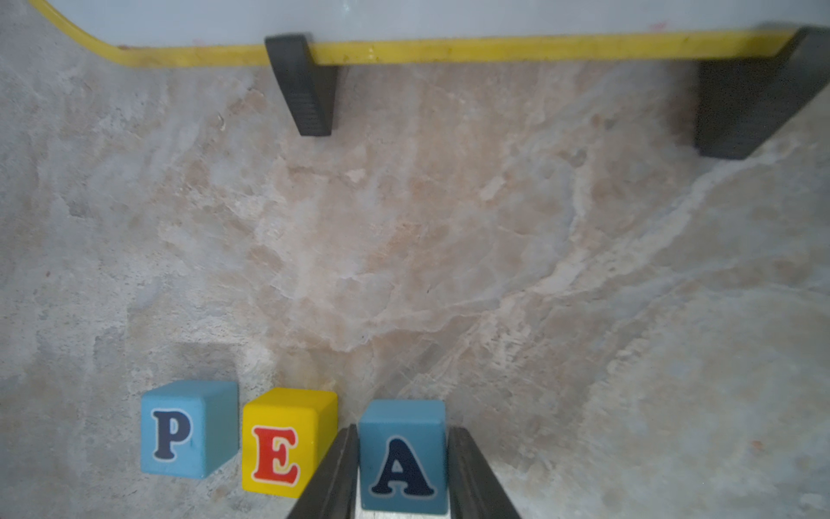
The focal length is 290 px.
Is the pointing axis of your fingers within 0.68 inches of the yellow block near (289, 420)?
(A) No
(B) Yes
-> (A) No
